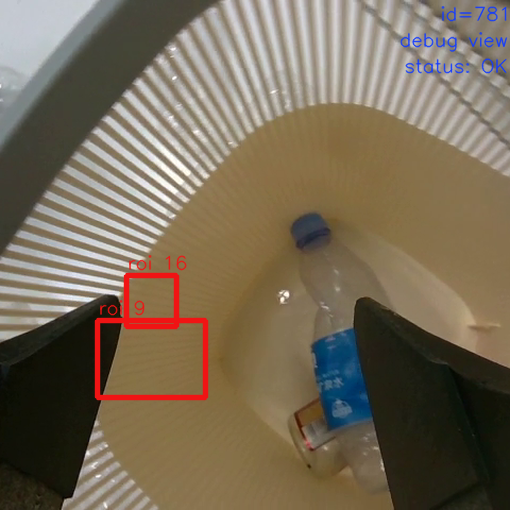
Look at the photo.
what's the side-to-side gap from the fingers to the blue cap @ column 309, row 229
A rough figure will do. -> 0.05 m right
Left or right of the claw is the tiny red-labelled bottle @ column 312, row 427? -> right
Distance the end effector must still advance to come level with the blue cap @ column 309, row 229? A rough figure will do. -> 0.16 m
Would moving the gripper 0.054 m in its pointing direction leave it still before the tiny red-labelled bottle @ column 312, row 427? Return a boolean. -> false
